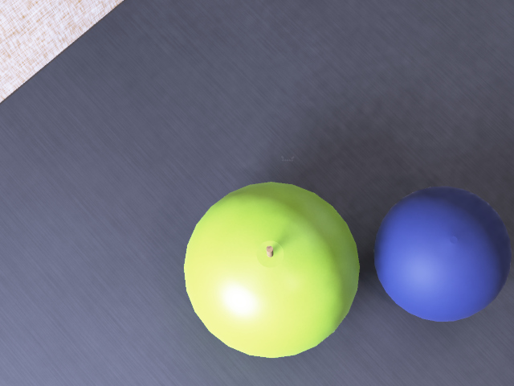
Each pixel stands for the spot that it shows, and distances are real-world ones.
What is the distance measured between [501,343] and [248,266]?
0.129 m

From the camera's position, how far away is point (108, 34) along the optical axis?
44.1 centimetres

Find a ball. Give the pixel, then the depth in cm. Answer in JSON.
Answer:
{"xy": [442, 253], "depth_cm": 35.2}

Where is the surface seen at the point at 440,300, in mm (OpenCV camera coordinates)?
(73, 43, 358)

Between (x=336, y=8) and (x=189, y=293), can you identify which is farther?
(x=336, y=8)

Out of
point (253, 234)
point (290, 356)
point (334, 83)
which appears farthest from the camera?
point (334, 83)

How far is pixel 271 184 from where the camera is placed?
0.367 m

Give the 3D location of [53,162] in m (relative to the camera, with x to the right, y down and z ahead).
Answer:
(-0.096, -0.015, 0.426)

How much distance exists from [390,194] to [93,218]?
13.8 cm

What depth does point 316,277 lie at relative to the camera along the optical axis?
13.57 inches

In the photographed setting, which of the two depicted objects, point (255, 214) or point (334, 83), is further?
point (334, 83)

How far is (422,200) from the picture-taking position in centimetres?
36.6

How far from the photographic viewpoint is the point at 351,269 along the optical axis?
14.09 inches

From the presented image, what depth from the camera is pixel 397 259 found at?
1.184 feet

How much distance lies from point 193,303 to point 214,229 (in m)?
0.034

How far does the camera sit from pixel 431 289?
0.356 meters

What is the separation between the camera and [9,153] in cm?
42.7

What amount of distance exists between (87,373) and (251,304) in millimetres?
100
